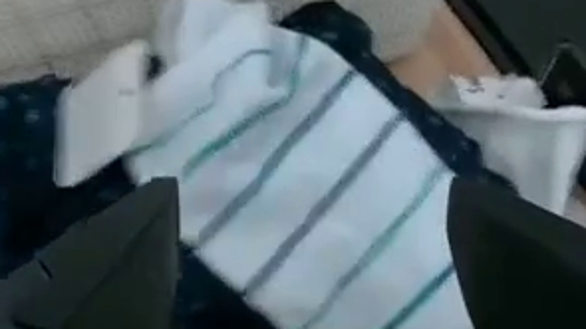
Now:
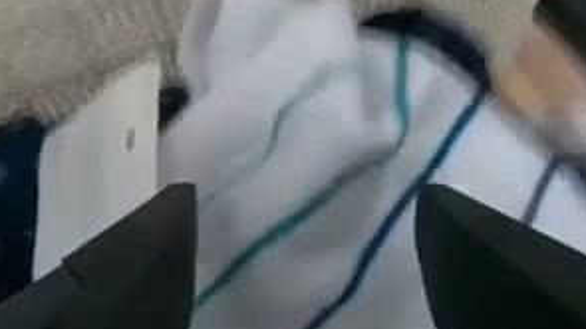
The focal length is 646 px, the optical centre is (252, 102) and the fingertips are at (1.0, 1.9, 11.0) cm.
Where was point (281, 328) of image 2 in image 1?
[214, 207]
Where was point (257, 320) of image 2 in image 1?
[199, 201]
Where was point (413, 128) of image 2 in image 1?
[301, 91]
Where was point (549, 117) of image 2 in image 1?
[442, 83]
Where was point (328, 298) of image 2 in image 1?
[241, 189]
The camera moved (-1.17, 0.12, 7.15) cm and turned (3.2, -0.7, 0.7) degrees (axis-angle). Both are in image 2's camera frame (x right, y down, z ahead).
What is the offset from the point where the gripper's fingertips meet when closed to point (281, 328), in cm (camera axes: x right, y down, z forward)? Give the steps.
Same point in image 1: (214, 207)
Lens distortion: small
With the camera's turn undone = (214, 207) rotated by (-3.2, 0.7, -0.7) degrees = (223, 245)
Disparity in y = 245 − 328 = -83 px
Pixels from centre = 245 − 102 = 143 px
Depth = (focal length × move down − pixels from centre × move ahead) ÷ disparity = (646 × 0.12 − 143 × 7.15) ÷ (-83) = (77.52 − 1022.45) ÷ (-83) = -944.93 ÷ (-83) = 11.4 cm
Right of the camera = (x − centre x) × depth ÷ focal length = (281 − 252) × 11.4 ÷ 646 = 0.5 cm
Down from the camera = (y − centre y) × depth ÷ focal length = (328 − 102) × 11.4 ÷ 646 = 4.0 cm
Offset = (right, down, depth) − fingertips = (0.5, 4.0, 11.4) − (1.0, 1.9, 11.0) = (-0.5, 2.1, 0.4) cm
Between the fingers? no
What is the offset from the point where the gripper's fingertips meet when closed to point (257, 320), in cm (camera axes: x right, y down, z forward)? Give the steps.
Same point in image 1: (199, 201)
Lens distortion: small
With the camera's turn undone = (199, 201) rotated by (-3.2, 0.7, -0.7) degrees = (208, 239)
Disparity in y = 239 − 320 = -81 px
Pixels from centre = 239 − 102 = 137 px
Depth = (focal length × move down − pixels from centre × move ahead) ÷ disparity = (646 × 0.12 − 137 × 7.15) ÷ (-81) = (77.52 − 979.55) ÷ (-81) = -902.03 ÷ (-81) = 11.1 cm
Right of the camera = (x − centre x) × depth ÷ focal length = (257 − 252) × 11.1 ÷ 646 = 0.1 cm
Down from the camera = (y − centre y) × depth ÷ focal length = (320 − 102) × 11.1 ÷ 646 = 3.7 cm
Offset = (right, down, depth) − fingertips = (0.1, 3.7, 11.1) − (1.0, 1.9, 11.0) = (-0.9, 1.8, 0.1) cm
Between the fingers? maybe
